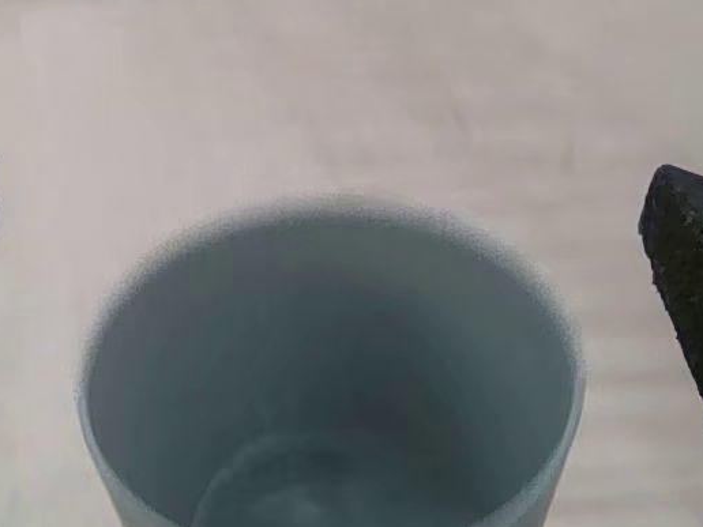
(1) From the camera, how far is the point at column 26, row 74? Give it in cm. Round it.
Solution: 43 cm, roughly.
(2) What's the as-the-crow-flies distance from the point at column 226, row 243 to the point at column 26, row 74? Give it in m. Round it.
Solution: 0.33 m or so.
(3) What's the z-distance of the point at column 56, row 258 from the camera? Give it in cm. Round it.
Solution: Roughly 31 cm from the viewpoint.
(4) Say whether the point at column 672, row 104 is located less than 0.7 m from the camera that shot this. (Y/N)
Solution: Y.
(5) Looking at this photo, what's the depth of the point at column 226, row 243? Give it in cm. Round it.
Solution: Estimated at 14 cm.
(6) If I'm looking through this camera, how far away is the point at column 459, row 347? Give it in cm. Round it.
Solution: 16 cm, roughly.
